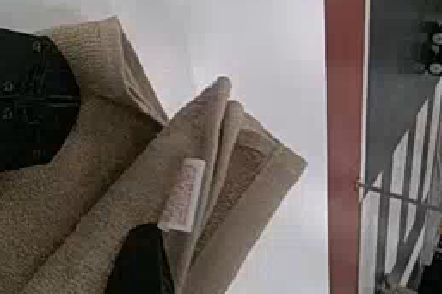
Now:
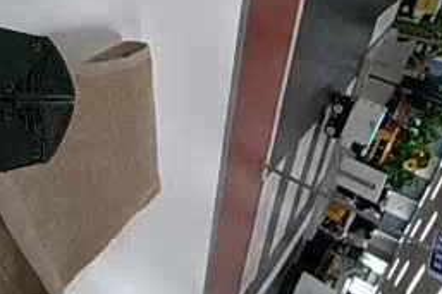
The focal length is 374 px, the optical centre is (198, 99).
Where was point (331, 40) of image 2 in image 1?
[407, 37]
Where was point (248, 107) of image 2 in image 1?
[330, 122]
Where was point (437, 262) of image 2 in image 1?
out of view
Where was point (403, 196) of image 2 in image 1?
out of view
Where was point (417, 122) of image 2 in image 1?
out of view
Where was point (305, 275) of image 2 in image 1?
out of view
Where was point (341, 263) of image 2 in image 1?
out of view
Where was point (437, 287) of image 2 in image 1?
out of view
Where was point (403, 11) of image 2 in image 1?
out of view
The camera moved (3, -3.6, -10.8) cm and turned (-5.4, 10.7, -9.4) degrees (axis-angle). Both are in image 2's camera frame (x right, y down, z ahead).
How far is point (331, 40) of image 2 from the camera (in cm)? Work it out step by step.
Same point in image 1: (407, 37)
Lens distortion: small
With the camera's turn undone = (407, 37) rotated by (5.4, -10.7, 9.4) degrees = (335, 34)
Parallax in y = 34 - 40 = -6 px, too small to triangulate
Depth by eye: about 423.5 cm
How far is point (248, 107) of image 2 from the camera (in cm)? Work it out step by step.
Same point in image 1: (330, 122)
Lens distortion: small
With the camera's turn undone = (330, 122) rotated by (5.4, -10.7, 9.4) degrees = (253, 101)
Parallax in y = 101 - 107 = -6 px, too small to triangulate
Depth by eye: about 288.0 cm
